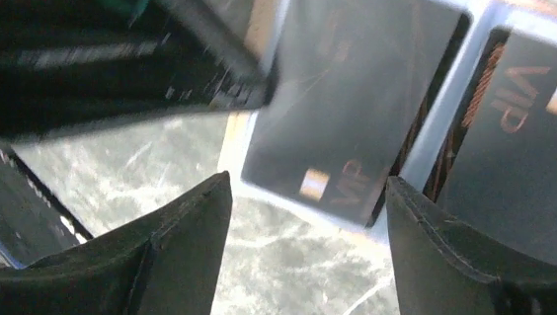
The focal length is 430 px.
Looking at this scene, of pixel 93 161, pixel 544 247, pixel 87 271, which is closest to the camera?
pixel 87 271

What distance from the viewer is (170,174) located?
0.683ft

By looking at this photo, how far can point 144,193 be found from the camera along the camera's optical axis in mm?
221

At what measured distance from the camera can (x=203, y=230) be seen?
0.400ft

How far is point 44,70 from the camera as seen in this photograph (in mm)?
115

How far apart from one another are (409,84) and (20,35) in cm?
10.6

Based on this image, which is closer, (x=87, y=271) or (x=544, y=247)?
(x=87, y=271)

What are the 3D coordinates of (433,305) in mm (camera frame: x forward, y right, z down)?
(85, 31, 30)

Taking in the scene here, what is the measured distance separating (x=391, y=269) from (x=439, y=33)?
0.096 m

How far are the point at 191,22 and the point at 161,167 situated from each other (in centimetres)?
10.6

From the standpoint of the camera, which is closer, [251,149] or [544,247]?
[544,247]

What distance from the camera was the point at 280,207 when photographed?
0.611 ft

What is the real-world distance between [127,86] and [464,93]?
0.098 m

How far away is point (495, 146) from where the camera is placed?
0.121m

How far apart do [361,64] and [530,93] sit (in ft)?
0.167

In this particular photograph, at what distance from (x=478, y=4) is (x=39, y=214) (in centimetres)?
25.7

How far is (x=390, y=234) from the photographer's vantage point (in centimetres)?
13.7

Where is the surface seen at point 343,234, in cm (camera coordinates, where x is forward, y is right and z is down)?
(17.6, 2.7, 3.1)

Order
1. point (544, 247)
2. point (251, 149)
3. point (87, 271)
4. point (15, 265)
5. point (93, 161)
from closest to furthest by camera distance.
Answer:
point (87, 271) < point (544, 247) < point (251, 149) < point (93, 161) < point (15, 265)

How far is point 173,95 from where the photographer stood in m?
0.131

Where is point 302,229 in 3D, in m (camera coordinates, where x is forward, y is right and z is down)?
(0.185, 0.011, 0.031)

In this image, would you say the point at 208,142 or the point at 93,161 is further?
the point at 93,161

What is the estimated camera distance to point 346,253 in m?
0.179
